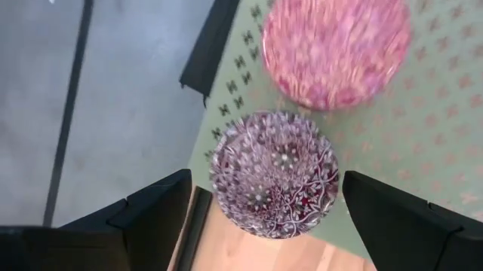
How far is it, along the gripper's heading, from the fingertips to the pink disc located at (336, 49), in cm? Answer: 0.9 cm
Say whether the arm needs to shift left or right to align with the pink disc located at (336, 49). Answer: right
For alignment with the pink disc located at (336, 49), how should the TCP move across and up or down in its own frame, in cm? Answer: right: 2.8 cm and up: 5.6 cm
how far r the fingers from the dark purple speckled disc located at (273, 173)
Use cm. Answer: 0.6 cm
